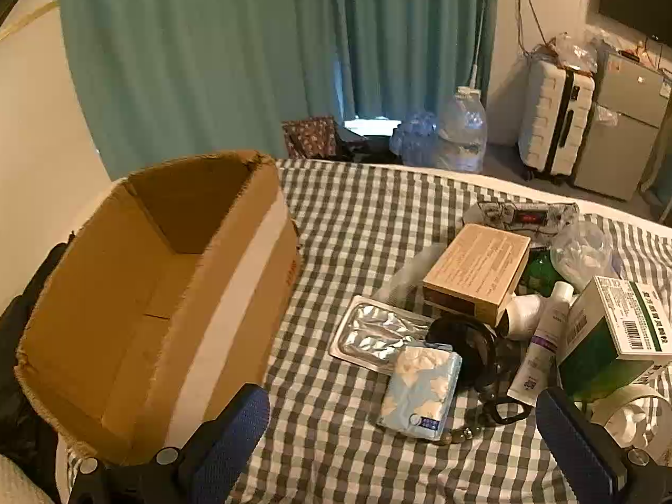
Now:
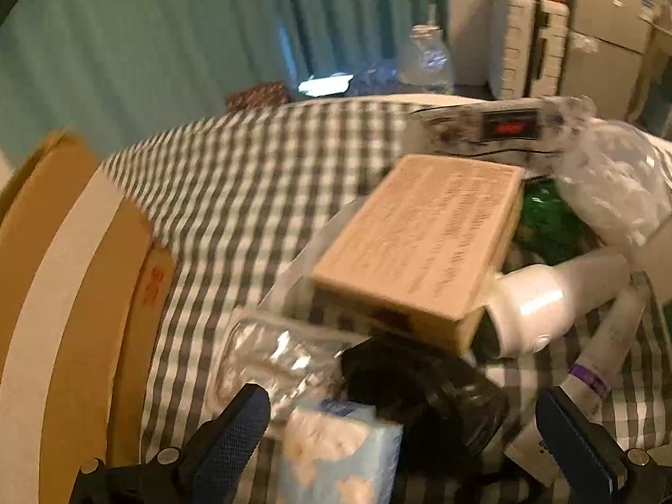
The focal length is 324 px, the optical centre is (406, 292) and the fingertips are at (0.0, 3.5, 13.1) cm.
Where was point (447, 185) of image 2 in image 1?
[491, 244]
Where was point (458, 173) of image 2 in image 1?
[497, 238]
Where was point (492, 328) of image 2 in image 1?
[506, 322]
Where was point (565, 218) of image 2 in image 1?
[552, 273]
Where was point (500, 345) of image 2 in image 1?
[508, 331]
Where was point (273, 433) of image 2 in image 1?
[378, 368]
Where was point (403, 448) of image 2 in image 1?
[459, 375]
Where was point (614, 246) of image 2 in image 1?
[578, 291]
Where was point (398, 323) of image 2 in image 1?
[465, 309]
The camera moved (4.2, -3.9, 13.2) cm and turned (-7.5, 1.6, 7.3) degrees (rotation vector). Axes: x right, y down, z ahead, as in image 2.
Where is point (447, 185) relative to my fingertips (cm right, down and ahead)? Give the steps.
In image 1: (491, 244)
Lens distortion: too large to triangulate
Depth by eye ≈ 14.3 cm
Right of the camera ≈ 1.9 cm
Down from the camera ≈ -5.0 cm
From the fingertips = (right, down, depth) − fingertips = (1.9, -5.0, 14.3) − (0.0, 3.5, 13.1) = (1.9, -8.5, 1.2) cm
If I closed now, would that point be between the fingertips? no
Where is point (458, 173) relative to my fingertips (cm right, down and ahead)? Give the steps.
In image 1: (497, 238)
Lens distortion: too large to triangulate
Depth by eye ≈ 14.5 cm
Right of the camera ≈ 2.5 cm
Down from the camera ≈ -5.6 cm
From the fingertips = (right, down, depth) − fingertips = (2.5, -5.6, 14.5) − (0.0, 3.5, 13.1) = (2.5, -9.1, 1.4) cm
If I closed now, would that point be between the fingertips? no
